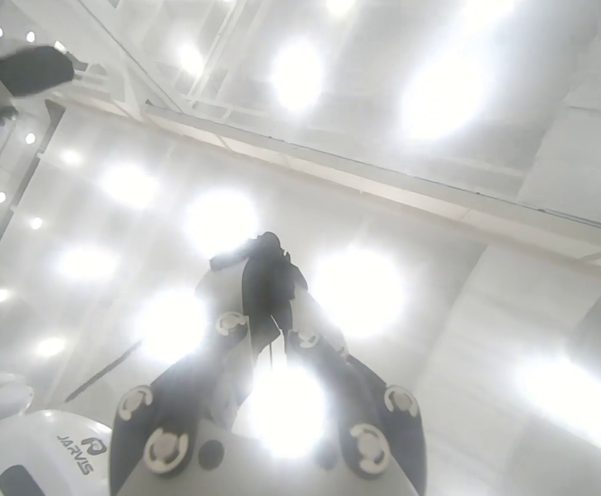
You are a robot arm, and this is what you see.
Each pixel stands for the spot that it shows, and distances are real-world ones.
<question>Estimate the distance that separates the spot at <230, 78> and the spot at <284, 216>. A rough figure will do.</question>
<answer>Around 1.6 m.</answer>
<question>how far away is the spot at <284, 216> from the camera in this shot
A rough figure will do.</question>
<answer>Around 2.8 m.</answer>
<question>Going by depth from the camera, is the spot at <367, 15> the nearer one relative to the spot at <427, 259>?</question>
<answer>No.</answer>
